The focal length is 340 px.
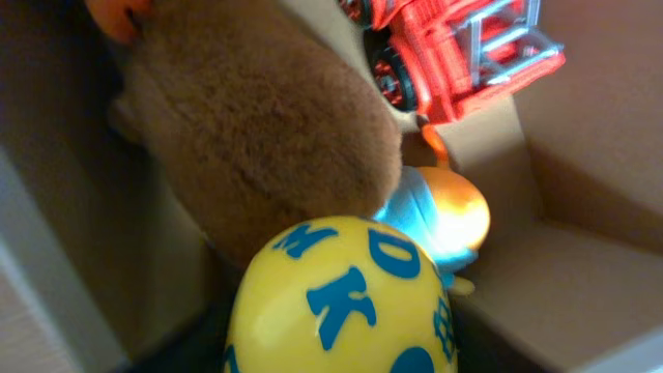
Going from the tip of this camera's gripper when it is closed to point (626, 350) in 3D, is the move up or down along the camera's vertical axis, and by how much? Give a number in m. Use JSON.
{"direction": "down", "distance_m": 0.017}

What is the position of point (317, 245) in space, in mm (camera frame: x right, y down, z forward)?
(-4, 13, 76)

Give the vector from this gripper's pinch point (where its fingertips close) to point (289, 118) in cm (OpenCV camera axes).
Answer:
(-1.3, -5.4, 0.6)

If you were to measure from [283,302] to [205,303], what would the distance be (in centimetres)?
9.5

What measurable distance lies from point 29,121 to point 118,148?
4.1 centimetres

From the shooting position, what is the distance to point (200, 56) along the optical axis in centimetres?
10.3

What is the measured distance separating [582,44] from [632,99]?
28 millimetres

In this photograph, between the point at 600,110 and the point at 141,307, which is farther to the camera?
the point at 600,110

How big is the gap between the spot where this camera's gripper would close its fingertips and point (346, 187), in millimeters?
35

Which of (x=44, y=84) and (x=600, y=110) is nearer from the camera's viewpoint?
(x=44, y=84)

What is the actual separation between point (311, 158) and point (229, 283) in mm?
107

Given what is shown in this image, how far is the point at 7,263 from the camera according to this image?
0.234 ft

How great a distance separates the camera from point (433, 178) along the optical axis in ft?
0.476

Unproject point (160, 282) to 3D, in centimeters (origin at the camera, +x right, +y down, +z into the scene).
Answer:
(-6.3, 3.4, 12.1)

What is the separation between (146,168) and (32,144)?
59mm

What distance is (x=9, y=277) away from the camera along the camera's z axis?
0.234ft

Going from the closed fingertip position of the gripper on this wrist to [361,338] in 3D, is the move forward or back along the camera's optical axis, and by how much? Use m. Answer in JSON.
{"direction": "back", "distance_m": 0.030}

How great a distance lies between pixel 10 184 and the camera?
77mm

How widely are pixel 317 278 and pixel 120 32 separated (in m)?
0.106

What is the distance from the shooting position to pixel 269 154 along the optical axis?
0.101 metres

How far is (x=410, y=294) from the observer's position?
7.1 centimetres

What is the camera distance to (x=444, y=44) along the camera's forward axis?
0.121 meters

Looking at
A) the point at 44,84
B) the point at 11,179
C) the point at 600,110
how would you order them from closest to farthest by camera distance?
the point at 11,179 < the point at 44,84 < the point at 600,110

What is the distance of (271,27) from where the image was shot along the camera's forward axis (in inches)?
4.14

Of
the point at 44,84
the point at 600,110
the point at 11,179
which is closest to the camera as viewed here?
the point at 11,179

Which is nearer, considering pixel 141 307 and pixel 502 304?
pixel 141 307

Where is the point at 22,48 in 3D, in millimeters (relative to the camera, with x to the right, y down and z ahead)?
(-93, -42, 100)
